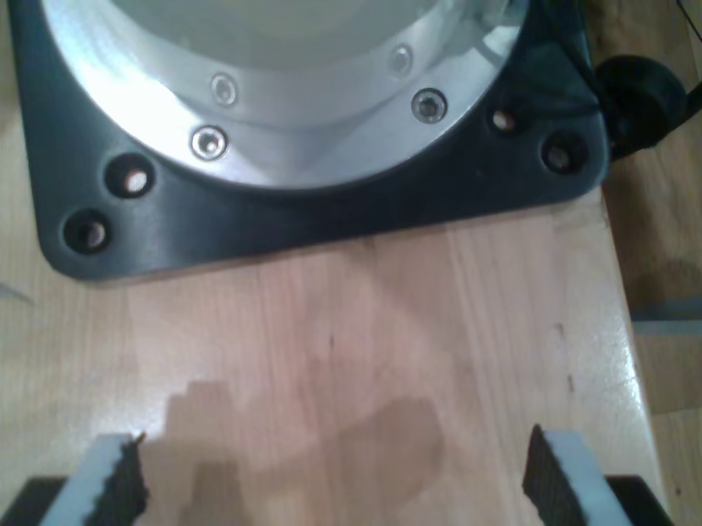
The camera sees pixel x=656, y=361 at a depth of 90.5 cm.
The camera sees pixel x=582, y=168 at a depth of 17.6 cm.
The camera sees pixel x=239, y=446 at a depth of 17.1 cm.
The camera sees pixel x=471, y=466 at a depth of 17.4 cm.
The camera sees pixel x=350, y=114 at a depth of 12.8 cm.
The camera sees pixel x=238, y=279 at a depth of 17.5 cm.
